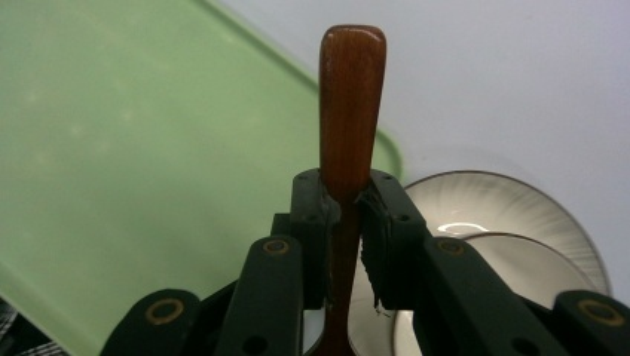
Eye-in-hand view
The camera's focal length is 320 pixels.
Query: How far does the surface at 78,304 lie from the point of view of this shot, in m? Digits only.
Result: 0.243
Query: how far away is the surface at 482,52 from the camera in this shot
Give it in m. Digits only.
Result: 0.257
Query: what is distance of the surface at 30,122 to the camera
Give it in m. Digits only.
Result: 0.253
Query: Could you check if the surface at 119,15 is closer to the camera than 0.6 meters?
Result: Yes.
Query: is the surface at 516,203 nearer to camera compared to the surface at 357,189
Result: No.
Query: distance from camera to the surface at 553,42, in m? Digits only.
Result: 0.257
